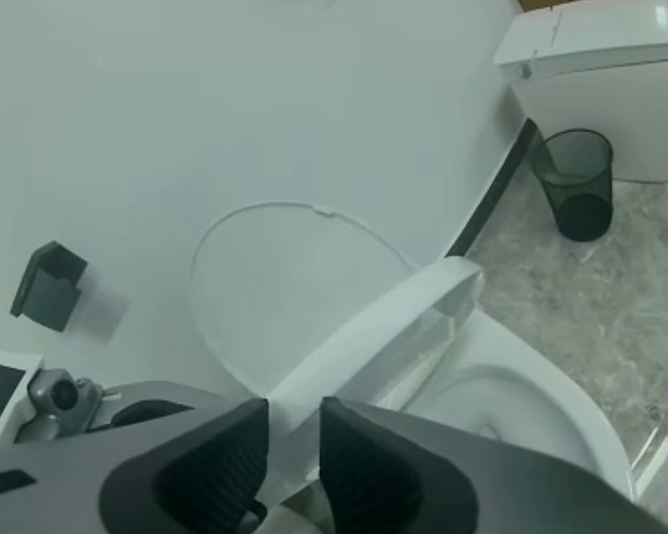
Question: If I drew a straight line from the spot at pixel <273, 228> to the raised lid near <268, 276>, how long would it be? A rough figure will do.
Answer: 78 mm.

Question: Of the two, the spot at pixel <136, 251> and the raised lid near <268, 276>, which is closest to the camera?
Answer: The raised lid near <268, 276>.

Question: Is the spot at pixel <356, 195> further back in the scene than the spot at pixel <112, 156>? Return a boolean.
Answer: True

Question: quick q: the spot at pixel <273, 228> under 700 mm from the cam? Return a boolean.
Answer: True

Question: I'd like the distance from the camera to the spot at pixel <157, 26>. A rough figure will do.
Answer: 415 mm.

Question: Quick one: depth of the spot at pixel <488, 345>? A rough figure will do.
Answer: 416 mm.

